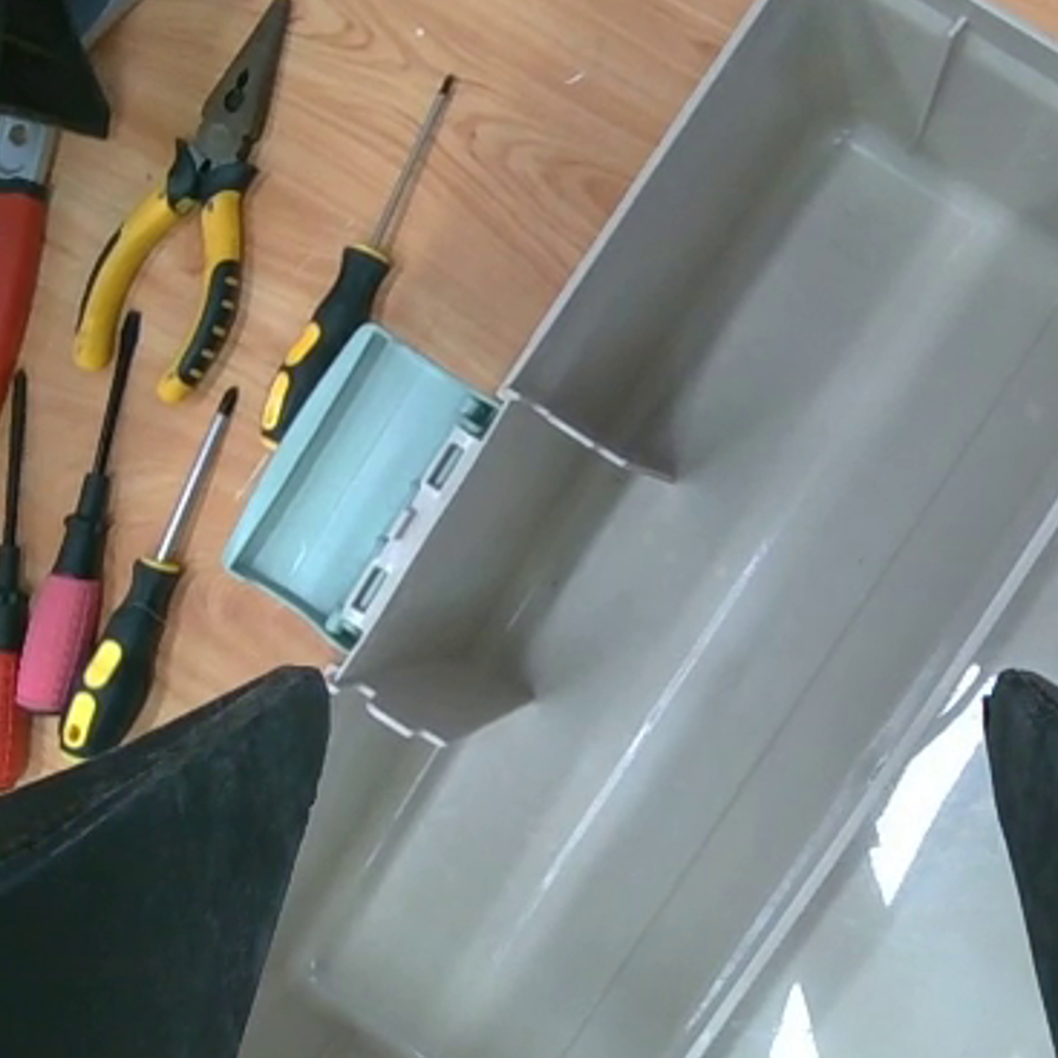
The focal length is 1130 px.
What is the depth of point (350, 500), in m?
0.342
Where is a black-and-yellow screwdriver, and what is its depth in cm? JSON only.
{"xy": [367, 266], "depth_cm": 42.3}
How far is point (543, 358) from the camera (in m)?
0.327
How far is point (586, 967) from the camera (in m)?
0.433
